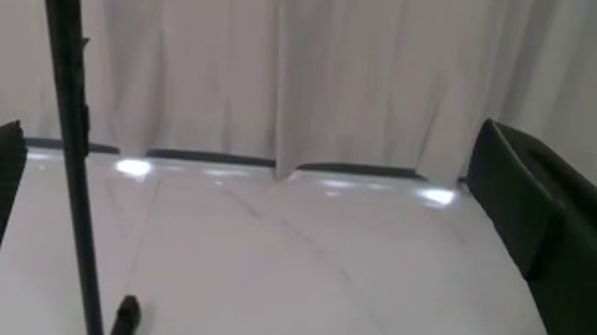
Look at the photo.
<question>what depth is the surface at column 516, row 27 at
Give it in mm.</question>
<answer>1375</answer>
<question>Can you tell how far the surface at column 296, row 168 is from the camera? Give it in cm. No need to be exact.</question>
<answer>156</answer>
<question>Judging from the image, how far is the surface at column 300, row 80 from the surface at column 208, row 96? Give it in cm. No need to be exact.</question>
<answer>24</answer>
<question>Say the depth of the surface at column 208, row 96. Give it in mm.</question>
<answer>1475</answer>
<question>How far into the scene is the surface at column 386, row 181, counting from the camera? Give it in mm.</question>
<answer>1567</answer>
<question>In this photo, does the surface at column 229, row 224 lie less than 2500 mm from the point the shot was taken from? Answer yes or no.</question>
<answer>Yes</answer>
